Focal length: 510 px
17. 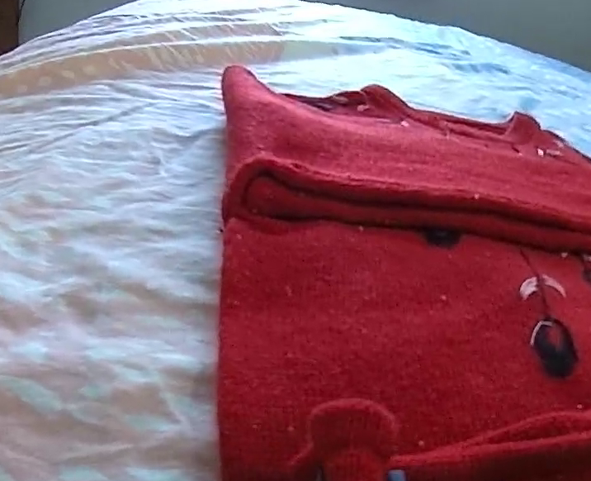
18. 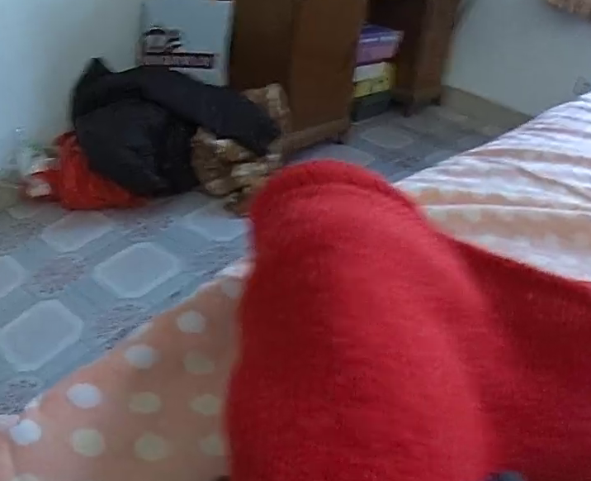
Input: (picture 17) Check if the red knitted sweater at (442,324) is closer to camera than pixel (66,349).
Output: No.
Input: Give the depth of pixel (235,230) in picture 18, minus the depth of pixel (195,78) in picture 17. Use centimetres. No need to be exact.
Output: 82 centimeters.
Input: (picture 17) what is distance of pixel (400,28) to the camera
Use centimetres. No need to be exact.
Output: 106 centimeters.
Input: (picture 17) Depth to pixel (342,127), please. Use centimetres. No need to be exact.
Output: 29 centimeters.
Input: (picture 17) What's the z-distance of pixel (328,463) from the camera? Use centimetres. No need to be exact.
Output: 10 centimeters.
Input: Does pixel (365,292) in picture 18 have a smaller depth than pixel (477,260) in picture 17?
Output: Yes.
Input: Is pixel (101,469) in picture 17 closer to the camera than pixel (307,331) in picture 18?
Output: No.
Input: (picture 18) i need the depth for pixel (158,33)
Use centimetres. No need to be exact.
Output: 150 centimeters.
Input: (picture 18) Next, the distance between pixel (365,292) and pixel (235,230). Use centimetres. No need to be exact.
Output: 115 centimeters.
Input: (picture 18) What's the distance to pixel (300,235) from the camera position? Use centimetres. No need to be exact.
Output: 12 centimeters.
